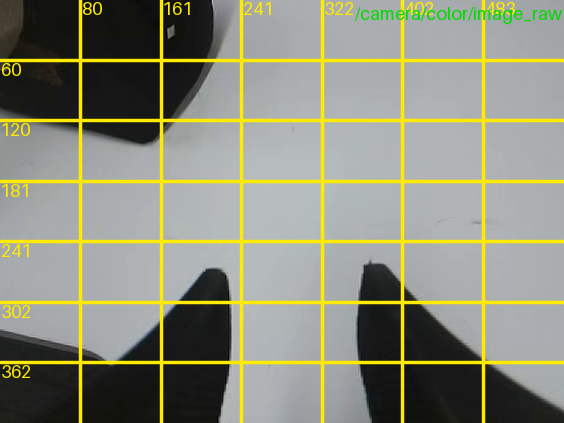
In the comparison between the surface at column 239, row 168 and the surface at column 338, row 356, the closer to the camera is the surface at column 338, row 356.
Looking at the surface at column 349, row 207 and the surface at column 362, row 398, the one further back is the surface at column 349, row 207.
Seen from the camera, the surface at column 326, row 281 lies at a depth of 358 millimetres.
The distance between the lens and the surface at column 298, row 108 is 450 millimetres.
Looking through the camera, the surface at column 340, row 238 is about 377 millimetres away.
